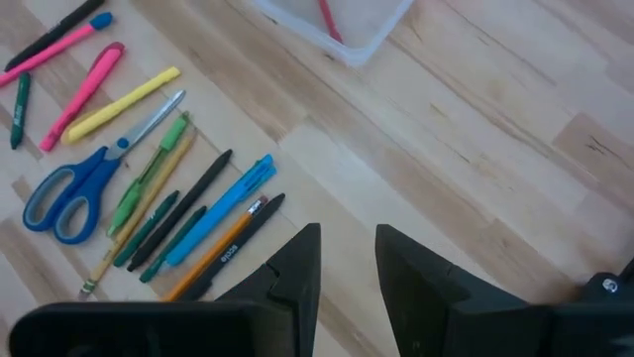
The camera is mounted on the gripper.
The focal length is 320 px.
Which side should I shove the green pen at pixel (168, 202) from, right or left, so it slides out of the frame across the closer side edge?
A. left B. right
B
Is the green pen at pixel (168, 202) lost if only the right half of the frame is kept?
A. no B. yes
B
